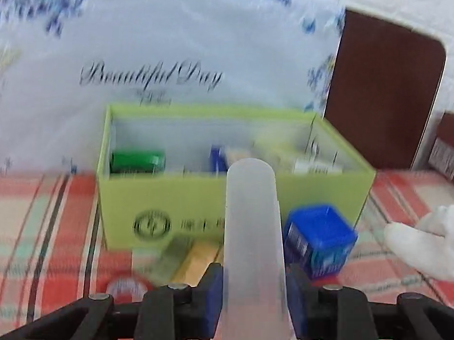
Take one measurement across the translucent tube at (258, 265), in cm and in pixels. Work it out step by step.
Actual size ≈ 2.5 cm
Edges: (223, 265), (284, 265)
Size in the image = 284 - 223 = 61 px
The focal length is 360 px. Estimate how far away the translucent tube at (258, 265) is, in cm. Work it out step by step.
Depth = focal length × actual size / size in the image = 360 × 2.5 / 61 = 14.8 cm
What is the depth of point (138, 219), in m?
0.314
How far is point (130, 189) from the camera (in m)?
0.293
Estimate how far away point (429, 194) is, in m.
0.524
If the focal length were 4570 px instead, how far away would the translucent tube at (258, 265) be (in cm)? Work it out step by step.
Depth = focal length × actual size / size in the image = 4570 × 2.5 / 61 = 187.3 cm
